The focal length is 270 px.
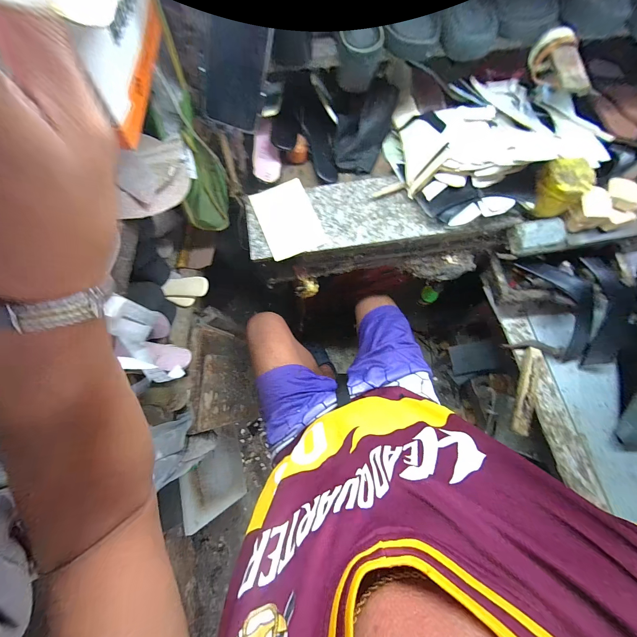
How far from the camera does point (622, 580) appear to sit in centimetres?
14.1

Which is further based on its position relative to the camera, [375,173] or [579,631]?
[375,173]

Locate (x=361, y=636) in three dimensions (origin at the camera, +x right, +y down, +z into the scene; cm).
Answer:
(2.4, 18.3, 15.7)

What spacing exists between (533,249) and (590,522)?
569 millimetres

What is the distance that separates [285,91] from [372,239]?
14.31 inches

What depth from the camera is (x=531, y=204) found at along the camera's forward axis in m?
0.540

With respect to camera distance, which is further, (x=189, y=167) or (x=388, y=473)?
(x=189, y=167)

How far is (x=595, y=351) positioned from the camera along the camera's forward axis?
64.0cm

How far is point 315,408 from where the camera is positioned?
1.917 feet

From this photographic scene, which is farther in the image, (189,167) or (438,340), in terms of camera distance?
(438,340)

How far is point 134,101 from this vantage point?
279 millimetres

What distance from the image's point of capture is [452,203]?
1.792 feet

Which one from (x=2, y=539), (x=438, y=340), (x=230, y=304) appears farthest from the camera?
(x=438, y=340)

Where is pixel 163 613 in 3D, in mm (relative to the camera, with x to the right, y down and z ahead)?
(-113, 215, 199)

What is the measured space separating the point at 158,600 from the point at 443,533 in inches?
8.42

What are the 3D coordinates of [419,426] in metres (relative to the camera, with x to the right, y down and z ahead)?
(0.129, 0.138, 0.349)

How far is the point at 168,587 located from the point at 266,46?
1.997 feet

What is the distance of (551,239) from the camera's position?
1.867 ft

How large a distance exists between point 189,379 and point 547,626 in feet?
2.064

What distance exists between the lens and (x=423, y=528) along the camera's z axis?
0.653 ft

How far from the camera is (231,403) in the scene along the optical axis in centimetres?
77.0

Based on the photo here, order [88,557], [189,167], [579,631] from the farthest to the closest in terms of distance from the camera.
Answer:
[189,167]
[88,557]
[579,631]

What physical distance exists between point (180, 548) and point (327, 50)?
1364mm
